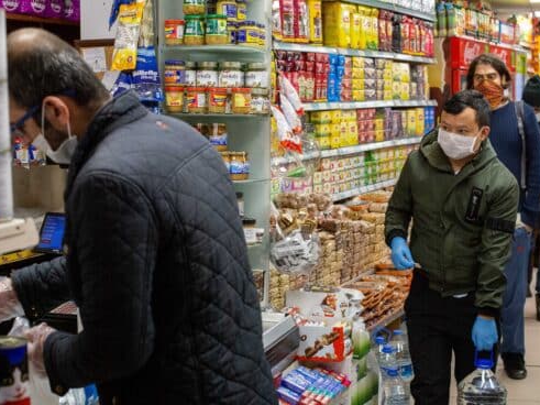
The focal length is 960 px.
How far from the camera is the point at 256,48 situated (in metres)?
4.50

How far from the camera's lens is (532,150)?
19.2 ft

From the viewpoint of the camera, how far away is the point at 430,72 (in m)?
8.81

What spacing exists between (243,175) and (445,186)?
984mm

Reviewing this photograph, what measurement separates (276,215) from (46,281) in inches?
84.4

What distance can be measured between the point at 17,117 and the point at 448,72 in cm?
700

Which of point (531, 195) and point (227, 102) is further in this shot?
point (531, 195)

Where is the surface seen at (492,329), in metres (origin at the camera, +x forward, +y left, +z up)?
(4.00, -0.93, -0.53)

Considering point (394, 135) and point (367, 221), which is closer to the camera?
point (367, 221)

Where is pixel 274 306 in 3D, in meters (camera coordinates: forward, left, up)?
(4.85, -0.02, -0.53)

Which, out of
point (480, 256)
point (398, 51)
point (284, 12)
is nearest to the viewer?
point (480, 256)

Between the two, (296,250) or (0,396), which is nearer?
(0,396)

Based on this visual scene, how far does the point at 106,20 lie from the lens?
14.2 ft

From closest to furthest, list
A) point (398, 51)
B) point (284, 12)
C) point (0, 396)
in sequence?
point (0, 396)
point (284, 12)
point (398, 51)

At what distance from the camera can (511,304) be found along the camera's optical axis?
6.20 meters

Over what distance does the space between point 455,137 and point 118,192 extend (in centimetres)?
233

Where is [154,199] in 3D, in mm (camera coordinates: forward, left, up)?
(2119, 254, 6)

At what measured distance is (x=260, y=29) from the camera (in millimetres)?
4515

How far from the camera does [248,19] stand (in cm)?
460

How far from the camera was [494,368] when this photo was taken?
4499mm

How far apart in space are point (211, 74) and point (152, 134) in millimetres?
2233

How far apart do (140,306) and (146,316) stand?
0.04 metres

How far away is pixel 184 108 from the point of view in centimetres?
444
